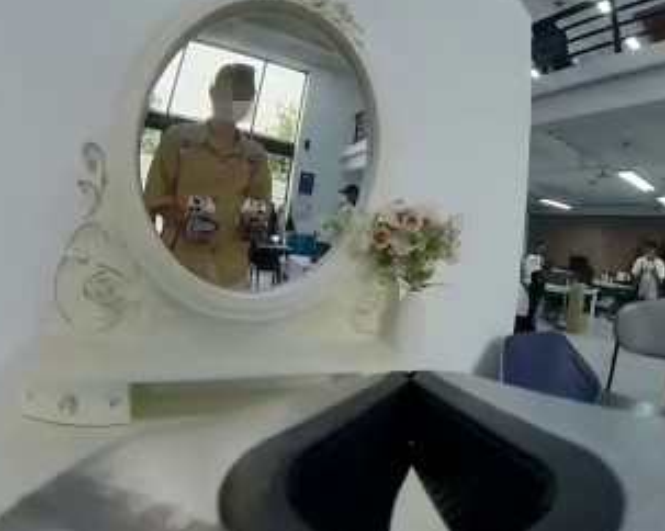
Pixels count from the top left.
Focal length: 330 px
- farther from camera: the spot at (x=615, y=229) or the spot at (x=584, y=139)?
- The spot at (x=615, y=229)
- Looking at this photo, would you say the spot at (x=475, y=306) is nearer to the camera than the spot at (x=545, y=62)? Return a boolean.
- True
- Looking at this photo, what's the depth of the spot at (x=497, y=428)?
- Around 0.2 feet
